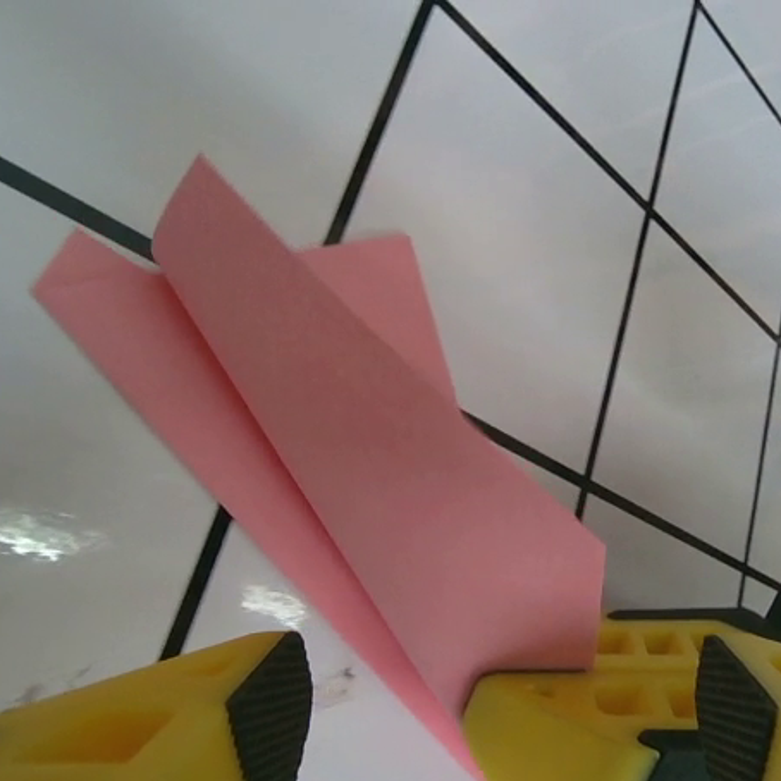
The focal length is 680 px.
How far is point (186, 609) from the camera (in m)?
0.13
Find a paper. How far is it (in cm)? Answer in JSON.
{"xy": [288, 370], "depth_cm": 12.9}
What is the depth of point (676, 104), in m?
0.25
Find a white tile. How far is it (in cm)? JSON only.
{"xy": [690, 396], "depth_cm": 24.6}
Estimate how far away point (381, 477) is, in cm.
13.1
